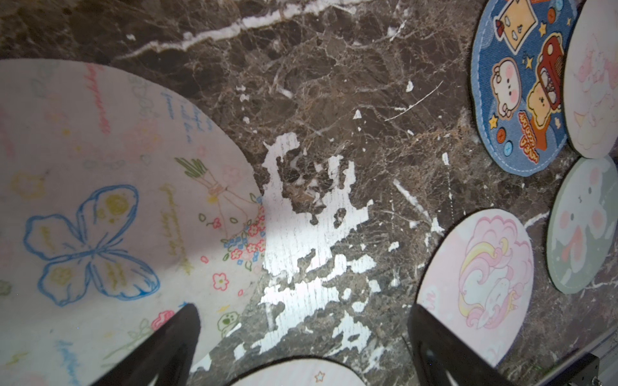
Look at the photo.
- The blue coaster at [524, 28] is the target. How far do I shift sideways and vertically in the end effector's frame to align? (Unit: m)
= 0.210 to the right, 0.125 up
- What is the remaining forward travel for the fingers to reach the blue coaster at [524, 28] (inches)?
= 7.3
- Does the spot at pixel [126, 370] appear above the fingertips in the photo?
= no
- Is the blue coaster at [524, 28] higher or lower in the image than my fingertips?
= higher
